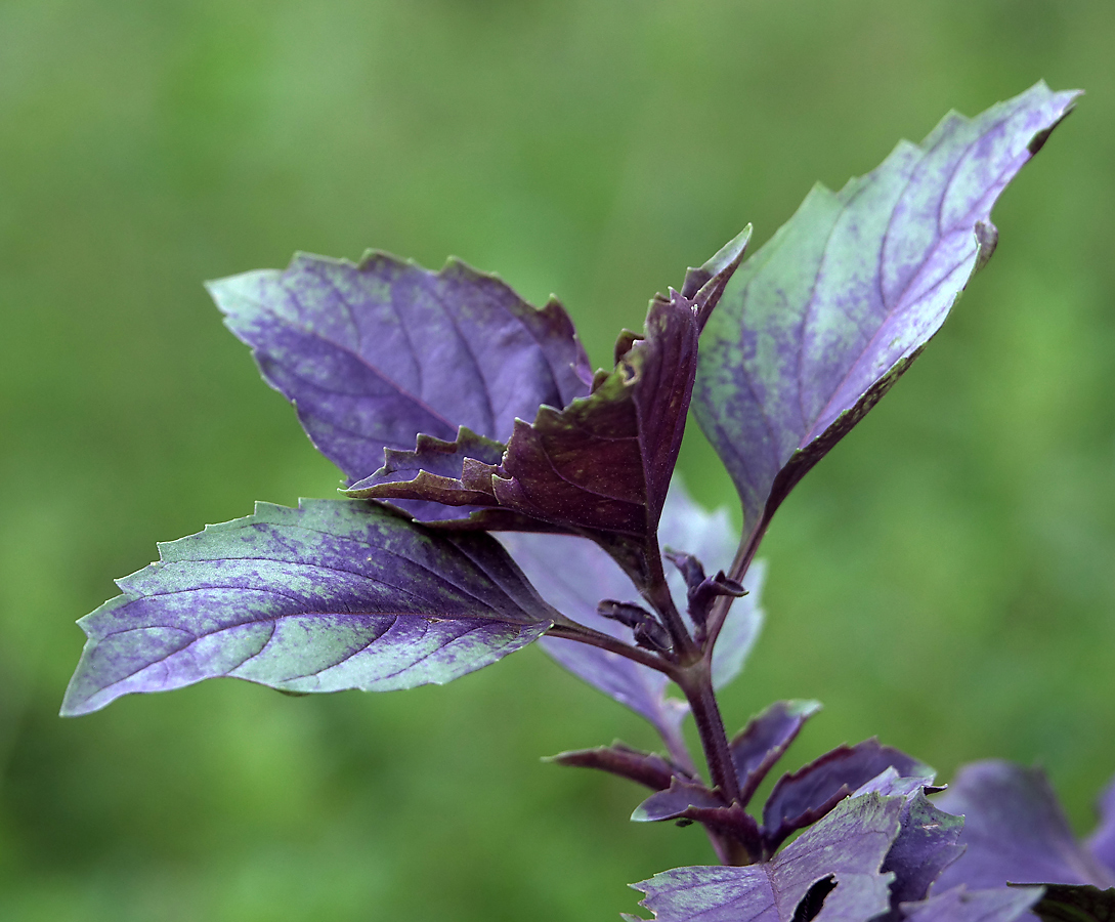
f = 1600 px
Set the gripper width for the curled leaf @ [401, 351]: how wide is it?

2.5 centimetres.

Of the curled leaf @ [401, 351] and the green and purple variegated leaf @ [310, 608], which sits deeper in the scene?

The curled leaf.

